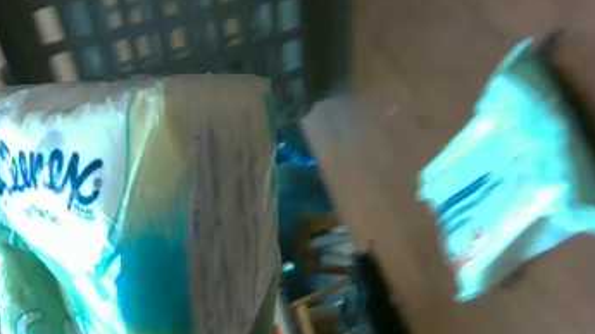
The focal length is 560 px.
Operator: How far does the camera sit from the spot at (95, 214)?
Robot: 2.9 in
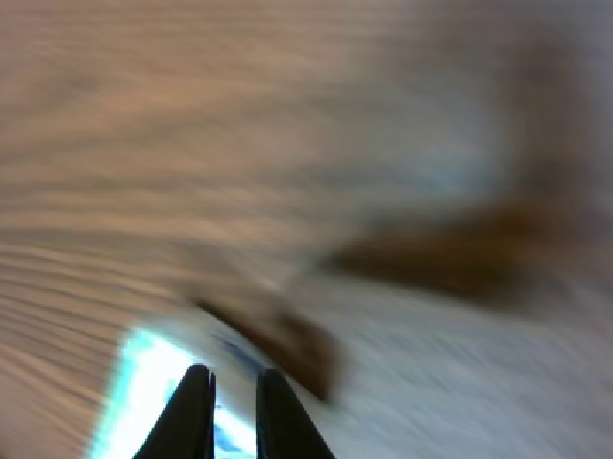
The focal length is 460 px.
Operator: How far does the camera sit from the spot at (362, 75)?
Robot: 4.2 in
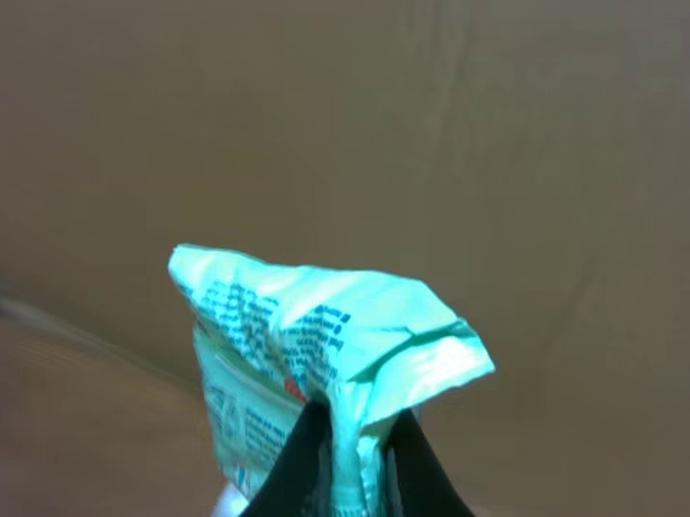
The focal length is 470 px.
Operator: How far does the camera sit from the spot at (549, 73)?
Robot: 10.7 in
